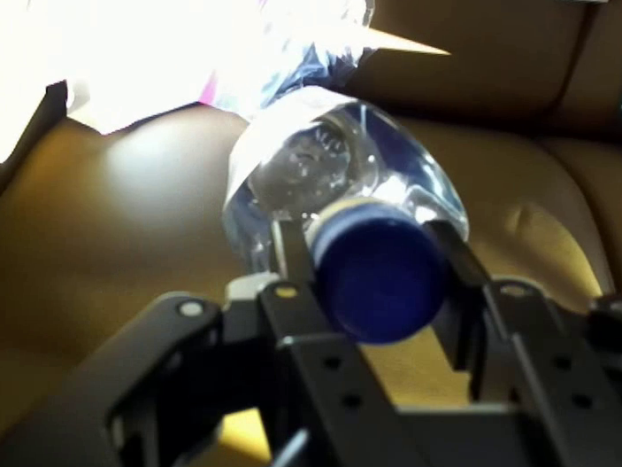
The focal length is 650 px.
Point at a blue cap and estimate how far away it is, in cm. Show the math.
Location: (377, 258)
Edges: (336, 211), (415, 332)
Span in pixels = sqrt((415 - 336)**2 + (332 - 211)**2) = 145 px
Real span ~ 3.3 cm
Distance from the camera = focal length * real span / span in pixels = 650 * 3.3 / 145 = 14.8 cm
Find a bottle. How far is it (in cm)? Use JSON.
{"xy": [334, 171], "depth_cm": 19.1}
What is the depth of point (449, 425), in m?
0.10
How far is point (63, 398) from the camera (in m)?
0.10
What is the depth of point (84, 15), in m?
0.62
